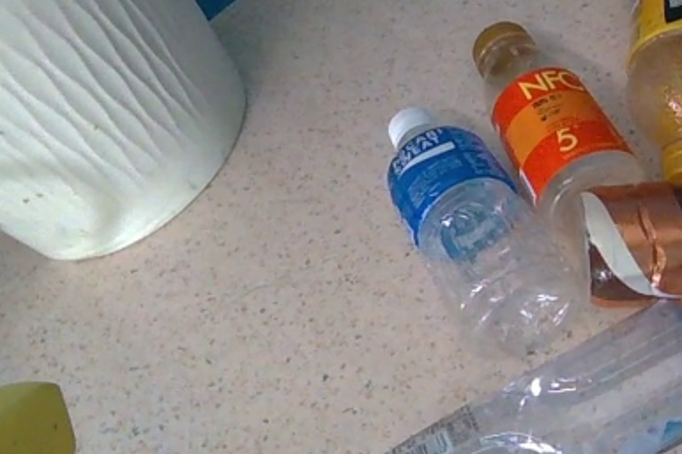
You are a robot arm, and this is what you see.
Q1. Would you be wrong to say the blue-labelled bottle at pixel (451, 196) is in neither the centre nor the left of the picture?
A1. No

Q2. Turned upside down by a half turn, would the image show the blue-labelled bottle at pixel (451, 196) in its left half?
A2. Yes

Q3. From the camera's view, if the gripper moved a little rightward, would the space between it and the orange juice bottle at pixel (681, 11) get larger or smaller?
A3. Smaller

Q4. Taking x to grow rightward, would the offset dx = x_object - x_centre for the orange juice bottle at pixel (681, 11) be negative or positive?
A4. Positive

